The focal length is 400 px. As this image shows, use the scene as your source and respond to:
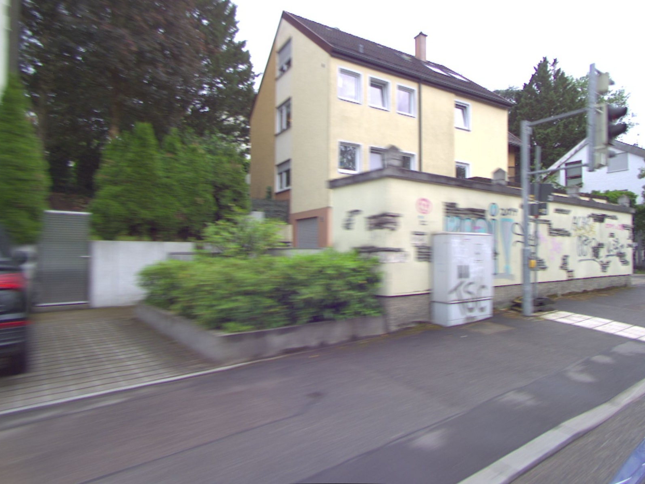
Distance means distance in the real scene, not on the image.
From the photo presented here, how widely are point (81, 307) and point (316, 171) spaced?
29.3ft

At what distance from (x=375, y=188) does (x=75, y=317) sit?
6.33m

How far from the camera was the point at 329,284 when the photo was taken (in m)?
5.43

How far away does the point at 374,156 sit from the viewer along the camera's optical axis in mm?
15715

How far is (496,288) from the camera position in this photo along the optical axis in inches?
295

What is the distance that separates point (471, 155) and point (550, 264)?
10.7 m

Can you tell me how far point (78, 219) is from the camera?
9.22 meters

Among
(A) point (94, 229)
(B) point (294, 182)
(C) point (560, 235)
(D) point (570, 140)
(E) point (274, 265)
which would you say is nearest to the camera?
(E) point (274, 265)

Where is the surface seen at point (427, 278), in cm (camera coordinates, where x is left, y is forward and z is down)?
(-174, 651, 58)

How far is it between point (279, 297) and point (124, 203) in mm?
5483

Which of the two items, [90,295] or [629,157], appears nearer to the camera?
[90,295]

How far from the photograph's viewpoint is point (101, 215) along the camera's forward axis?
31.1ft

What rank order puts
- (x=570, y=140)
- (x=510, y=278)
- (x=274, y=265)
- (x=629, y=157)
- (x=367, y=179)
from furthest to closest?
(x=570, y=140), (x=629, y=157), (x=510, y=278), (x=367, y=179), (x=274, y=265)

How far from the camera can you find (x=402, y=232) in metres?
6.23

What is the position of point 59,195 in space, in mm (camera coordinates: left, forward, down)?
(16397, 25670, -2838)

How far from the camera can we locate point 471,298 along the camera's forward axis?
6439mm

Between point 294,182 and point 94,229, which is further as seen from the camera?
point 294,182

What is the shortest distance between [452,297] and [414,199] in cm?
160

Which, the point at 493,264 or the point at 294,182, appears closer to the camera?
the point at 493,264

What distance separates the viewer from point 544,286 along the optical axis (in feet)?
27.7

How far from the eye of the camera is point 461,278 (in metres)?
6.30

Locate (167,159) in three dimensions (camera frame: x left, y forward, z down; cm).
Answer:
(391, 1030, -201)

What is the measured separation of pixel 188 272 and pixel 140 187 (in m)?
4.89
